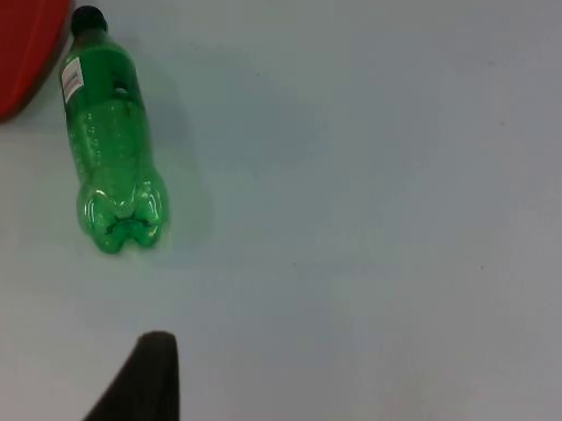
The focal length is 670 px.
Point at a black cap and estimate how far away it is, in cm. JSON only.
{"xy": [87, 17], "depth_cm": 58.0}
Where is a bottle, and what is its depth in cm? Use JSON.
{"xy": [122, 204], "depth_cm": 44.7}
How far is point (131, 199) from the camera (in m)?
0.449
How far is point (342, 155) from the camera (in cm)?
53.2
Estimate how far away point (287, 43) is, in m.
0.621
